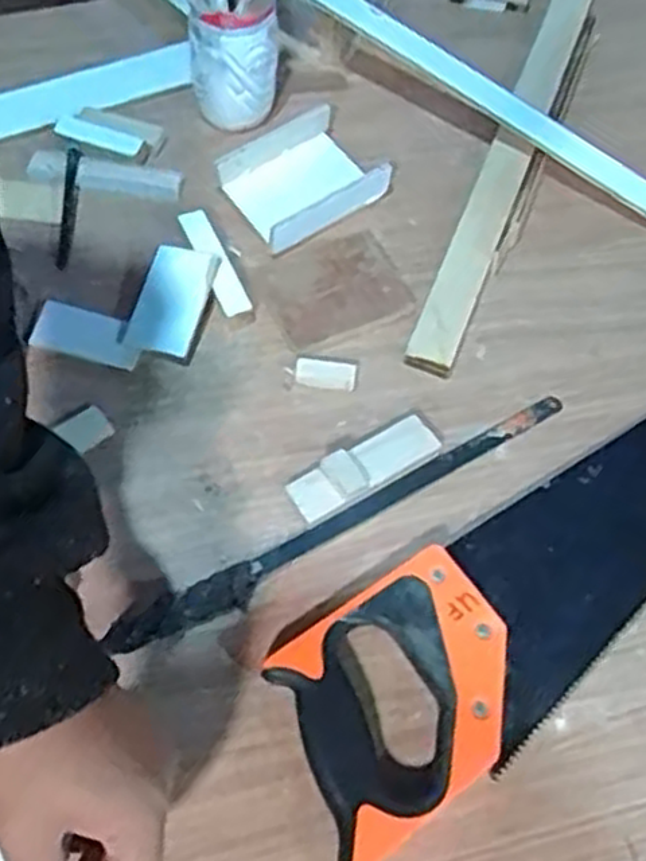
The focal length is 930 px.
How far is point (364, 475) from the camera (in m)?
0.55
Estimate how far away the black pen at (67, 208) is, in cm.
64.2
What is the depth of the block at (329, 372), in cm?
59.2
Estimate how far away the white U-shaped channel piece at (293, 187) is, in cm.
66.5
